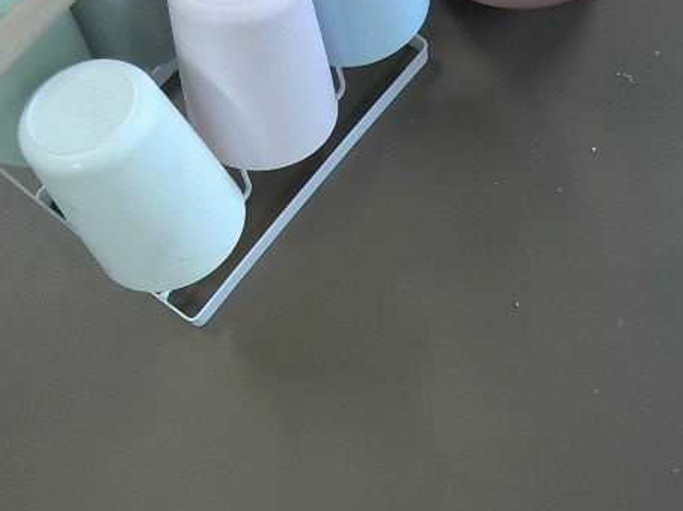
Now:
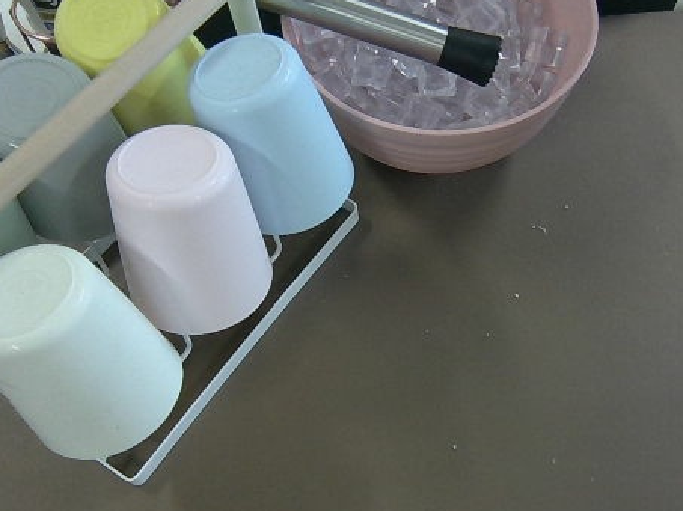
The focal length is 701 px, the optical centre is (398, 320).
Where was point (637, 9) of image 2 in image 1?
out of view
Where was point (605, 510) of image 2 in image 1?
[668, 375]
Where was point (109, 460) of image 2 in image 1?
[170, 297]
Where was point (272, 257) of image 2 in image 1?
[337, 93]
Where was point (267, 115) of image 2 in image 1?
out of view
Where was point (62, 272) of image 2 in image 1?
[123, 88]
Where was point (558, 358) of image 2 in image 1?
[633, 217]
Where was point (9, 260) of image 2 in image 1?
[70, 73]
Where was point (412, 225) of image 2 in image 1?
[485, 68]
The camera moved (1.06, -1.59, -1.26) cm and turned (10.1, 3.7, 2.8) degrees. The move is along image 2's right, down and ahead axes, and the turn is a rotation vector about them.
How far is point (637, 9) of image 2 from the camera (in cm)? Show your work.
Match in image 1: out of view, so can't triangulate
Estimated depth: about 57.4 cm
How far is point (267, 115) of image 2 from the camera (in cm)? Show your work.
Match in image 1: out of view, so can't triangulate
Estimated depth: about 32.6 cm
